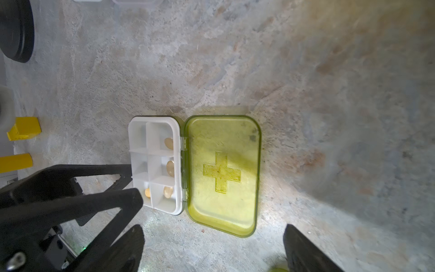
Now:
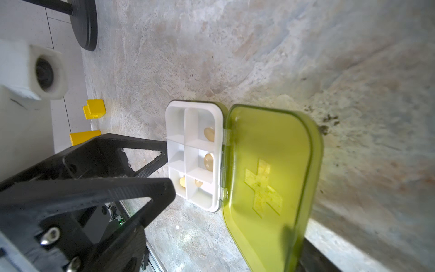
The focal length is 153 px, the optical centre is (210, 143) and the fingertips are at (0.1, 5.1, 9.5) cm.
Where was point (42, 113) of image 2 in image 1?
out of view
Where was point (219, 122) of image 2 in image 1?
[176, 132]
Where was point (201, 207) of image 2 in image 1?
[166, 212]
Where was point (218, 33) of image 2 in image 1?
[175, 65]
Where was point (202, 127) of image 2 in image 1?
[163, 138]
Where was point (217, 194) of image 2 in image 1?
[180, 196]
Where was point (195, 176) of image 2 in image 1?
[159, 182]
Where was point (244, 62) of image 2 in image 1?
[197, 89]
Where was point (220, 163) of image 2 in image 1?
[180, 167]
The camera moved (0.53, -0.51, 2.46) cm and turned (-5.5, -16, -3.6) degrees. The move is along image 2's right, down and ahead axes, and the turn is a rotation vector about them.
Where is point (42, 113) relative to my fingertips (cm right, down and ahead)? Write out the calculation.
In image 1: out of view, so can't triangulate
Depth ≈ 12.1 cm
Right of the camera = (x - centre x) · depth / focal length = (42 - 210) · 12.1 / 153 = -13.3 cm
Down from the camera = (y - centre y) · depth / focal length = (113 - 143) · 12.1 / 153 = -2.4 cm
Offset = (right, down, depth) - fingertips = (-13.3, -2.4, 12.1) - (0.1, 5.1, 9.5) = (-13.4, -7.5, 2.6) cm
Is that point where the fingertips would close? no
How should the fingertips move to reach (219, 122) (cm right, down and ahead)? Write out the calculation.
In image 1: (176, 132)
Lens distortion: small
With the camera's turn undone = (176, 132) rotated by (5.5, 16, 3.6) degrees = (220, 117)
Parallax in y = 117 - 122 = -5 px, too small to triangulate
Depth ≈ 12.6 cm
Right of the camera = (x - centre x) · depth / focal length = (219 - 210) · 12.6 / 153 = 0.7 cm
Down from the camera = (y - centre y) · depth / focal length = (122 - 143) · 12.6 / 153 = -1.7 cm
Offset = (right, down, depth) - fingertips = (0.7, -1.7, 12.6) - (0.1, 5.1, 9.5) = (0.6, -6.8, 3.1) cm
Is that point where the fingertips would close? no
